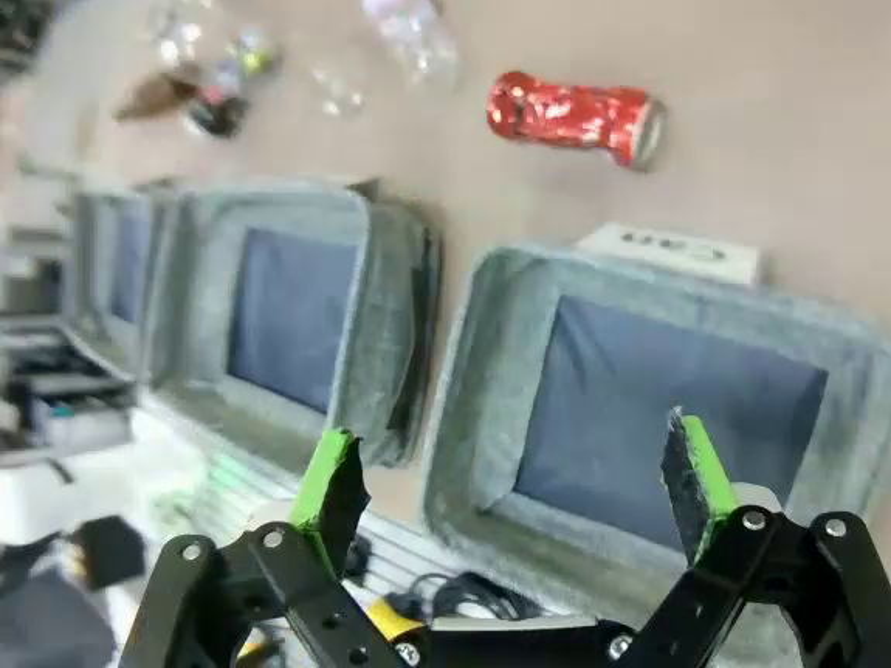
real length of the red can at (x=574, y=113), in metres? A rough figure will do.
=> About 0.13 m.
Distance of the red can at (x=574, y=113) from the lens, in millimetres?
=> About 370 mm.
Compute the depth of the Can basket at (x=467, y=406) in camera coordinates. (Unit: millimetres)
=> About 412 mm.
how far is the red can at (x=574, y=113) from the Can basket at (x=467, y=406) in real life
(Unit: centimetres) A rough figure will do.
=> About 22 cm.
